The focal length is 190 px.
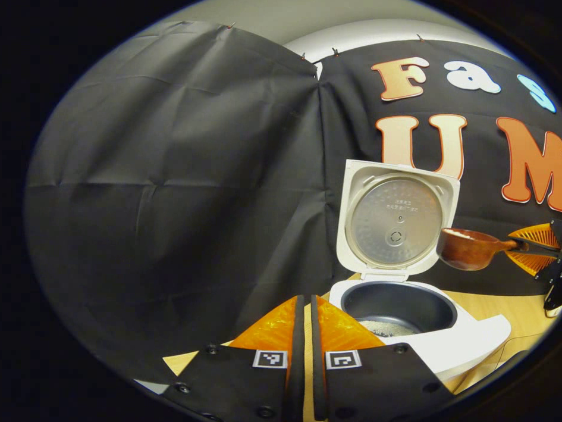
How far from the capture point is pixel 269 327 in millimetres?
96

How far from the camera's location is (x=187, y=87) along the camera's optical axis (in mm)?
475

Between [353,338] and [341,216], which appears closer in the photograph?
[353,338]

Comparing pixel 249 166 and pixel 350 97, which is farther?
pixel 350 97

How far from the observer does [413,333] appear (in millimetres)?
227

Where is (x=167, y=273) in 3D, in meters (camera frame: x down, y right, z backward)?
(0.207, -0.349, -0.473)

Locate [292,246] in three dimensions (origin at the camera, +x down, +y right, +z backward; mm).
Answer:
(158, 46, -742)

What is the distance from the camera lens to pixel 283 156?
0.751 metres

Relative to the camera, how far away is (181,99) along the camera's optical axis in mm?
471

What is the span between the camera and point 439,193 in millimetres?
259

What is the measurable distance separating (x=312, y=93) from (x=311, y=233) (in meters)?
0.877

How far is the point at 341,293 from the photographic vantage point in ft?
0.914

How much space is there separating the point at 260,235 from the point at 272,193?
187 millimetres

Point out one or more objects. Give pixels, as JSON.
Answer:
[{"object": "brown wooden spoon", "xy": [465, 249]}, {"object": "white rice cooker", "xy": [461, 340]}]

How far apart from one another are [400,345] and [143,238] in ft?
1.920

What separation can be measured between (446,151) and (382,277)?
47.5 cm

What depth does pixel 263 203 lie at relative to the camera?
0.702m

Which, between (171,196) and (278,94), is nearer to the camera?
(171,196)
